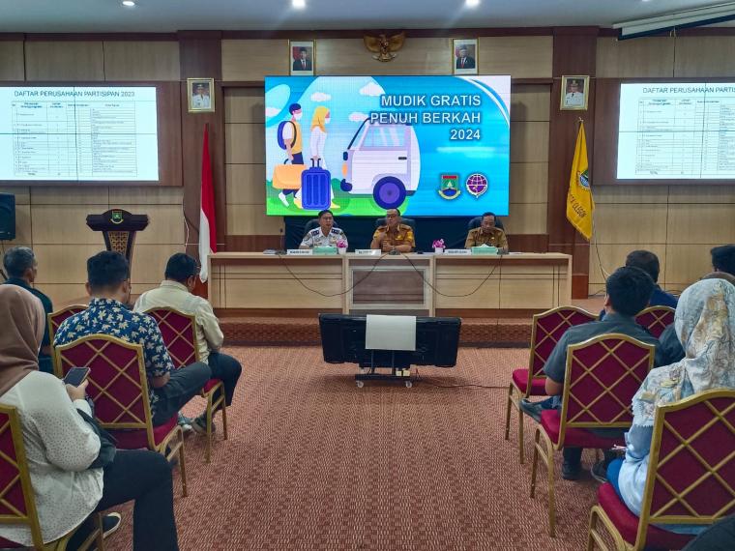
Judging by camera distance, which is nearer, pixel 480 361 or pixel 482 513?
pixel 482 513

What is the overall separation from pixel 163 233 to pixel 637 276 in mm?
6168

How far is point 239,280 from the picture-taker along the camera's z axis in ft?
17.4

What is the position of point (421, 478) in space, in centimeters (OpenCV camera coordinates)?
(25, 94, 263)

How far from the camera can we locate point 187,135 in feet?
22.6

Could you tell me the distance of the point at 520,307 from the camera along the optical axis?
209 inches

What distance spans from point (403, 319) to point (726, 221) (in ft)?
17.3

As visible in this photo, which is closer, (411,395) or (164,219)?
(411,395)

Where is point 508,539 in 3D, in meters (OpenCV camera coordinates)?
(0.53, 0.99, 2.13)

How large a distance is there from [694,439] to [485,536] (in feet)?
3.36

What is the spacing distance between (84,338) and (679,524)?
193 cm

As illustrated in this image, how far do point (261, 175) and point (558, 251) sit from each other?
12.3 feet

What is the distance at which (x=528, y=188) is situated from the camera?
695 cm

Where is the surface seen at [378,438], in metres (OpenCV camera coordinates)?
(0.06, 0.90, 3.14)

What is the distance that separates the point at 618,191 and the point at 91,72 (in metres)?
6.57

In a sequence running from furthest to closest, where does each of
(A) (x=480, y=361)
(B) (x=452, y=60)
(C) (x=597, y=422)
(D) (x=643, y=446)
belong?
(B) (x=452, y=60) → (A) (x=480, y=361) → (C) (x=597, y=422) → (D) (x=643, y=446)

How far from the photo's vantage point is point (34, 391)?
4.58ft

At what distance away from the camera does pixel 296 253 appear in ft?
17.5

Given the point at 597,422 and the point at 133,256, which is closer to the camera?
the point at 597,422

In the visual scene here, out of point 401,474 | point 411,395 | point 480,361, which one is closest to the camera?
point 401,474

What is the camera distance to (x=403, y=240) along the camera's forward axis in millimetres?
5844

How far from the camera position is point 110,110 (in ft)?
22.5

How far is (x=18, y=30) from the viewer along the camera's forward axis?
22.5 feet
